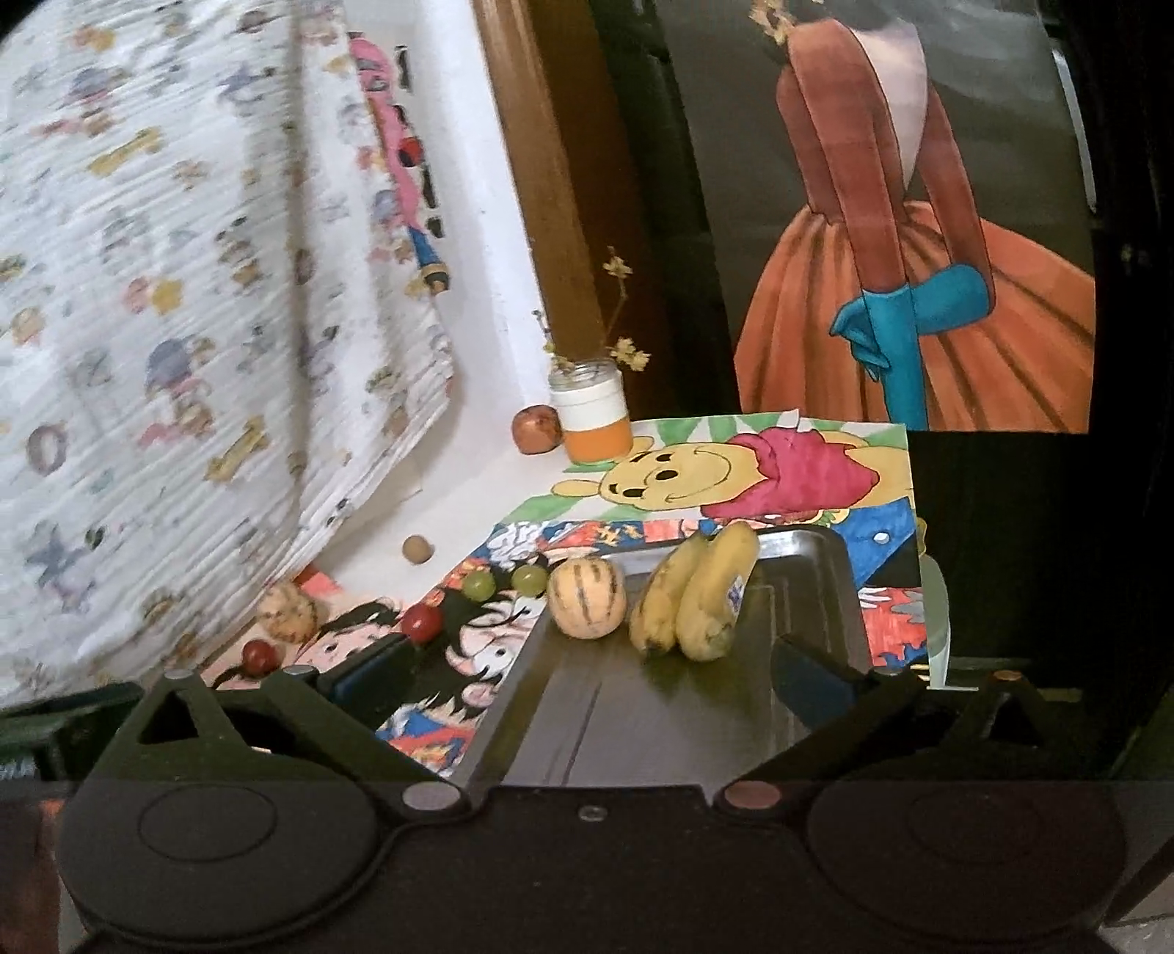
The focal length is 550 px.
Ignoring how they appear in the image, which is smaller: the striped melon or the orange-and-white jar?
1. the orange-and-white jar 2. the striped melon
2
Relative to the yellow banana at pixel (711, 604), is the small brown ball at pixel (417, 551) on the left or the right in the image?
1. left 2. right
1
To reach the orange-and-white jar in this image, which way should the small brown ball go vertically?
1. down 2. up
2
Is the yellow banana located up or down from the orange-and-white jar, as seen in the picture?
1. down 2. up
1
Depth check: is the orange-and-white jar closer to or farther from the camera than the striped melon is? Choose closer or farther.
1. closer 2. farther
2
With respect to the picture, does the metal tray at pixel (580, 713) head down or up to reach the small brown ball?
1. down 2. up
2
